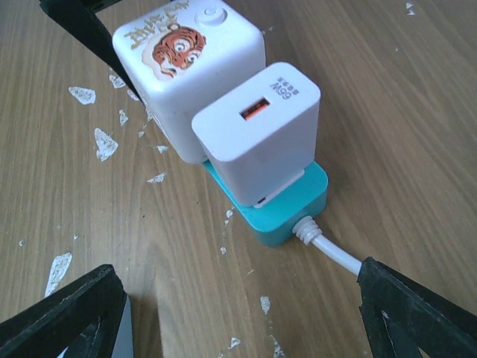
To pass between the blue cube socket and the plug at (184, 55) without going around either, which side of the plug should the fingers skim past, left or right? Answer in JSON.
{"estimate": "right"}

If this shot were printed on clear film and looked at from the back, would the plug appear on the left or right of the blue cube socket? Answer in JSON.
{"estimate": "right"}

